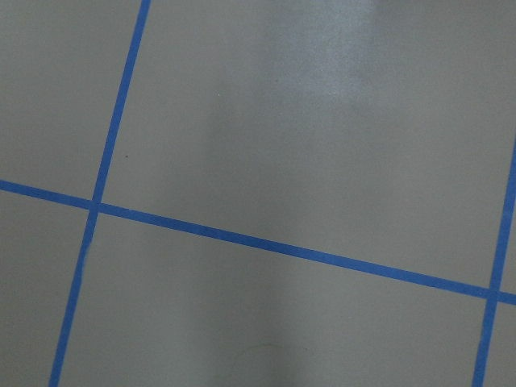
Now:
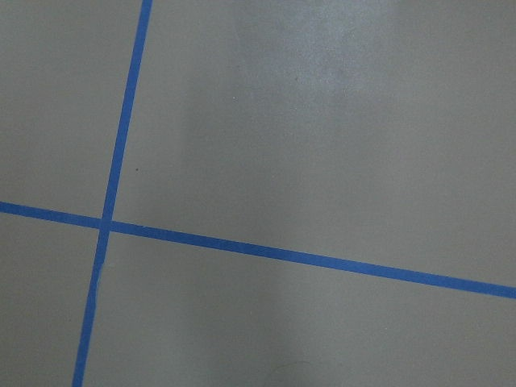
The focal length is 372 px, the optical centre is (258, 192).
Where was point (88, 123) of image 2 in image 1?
[84, 112]
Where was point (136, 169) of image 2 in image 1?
[126, 156]
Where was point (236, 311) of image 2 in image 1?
[211, 292]
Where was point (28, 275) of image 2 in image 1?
[21, 250]
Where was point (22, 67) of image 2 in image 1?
[27, 59]
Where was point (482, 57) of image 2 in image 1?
[449, 67]
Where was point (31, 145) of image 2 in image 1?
[31, 130]
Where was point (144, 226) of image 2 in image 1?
[131, 209]
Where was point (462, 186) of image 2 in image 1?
[425, 185]
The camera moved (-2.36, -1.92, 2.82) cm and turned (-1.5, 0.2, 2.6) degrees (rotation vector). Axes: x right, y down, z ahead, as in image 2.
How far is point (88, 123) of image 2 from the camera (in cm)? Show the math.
Same point in image 1: (84, 112)
Lens distortion: small
Without the rotation = (84, 112) rotated by (1.5, -0.2, -2.6) degrees = (78, 110)
Parallax in y = 110 - 123 = -13 px
Pixels from centre = 110 - 192 = -82 px
Depth = (focal length * move down - pixels from centre * move ahead) / parallax = (372 * (-1.92) - (-82) * 2.82) / (-13) = (-714.24 - (-231.24)) / (-13) = -483 / (-13) = 37.2 cm
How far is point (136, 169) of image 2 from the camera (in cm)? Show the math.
Same point in image 1: (126, 156)
Lens distortion: small
Without the rotation = (126, 156) rotated by (1.5, -0.2, -2.6) degrees = (122, 152)
Parallax in y = 152 - 169 = -17 px
Pixels from centre = 152 - 192 = -40 px
Depth = (focal length * move down - pixels from centre * move ahead) / parallax = (372 * (-1.92) - (-40) * 2.82) / (-17) = (-714.24 - (-112.8)) / (-17) = -601.44 / (-17) = 35.4 cm
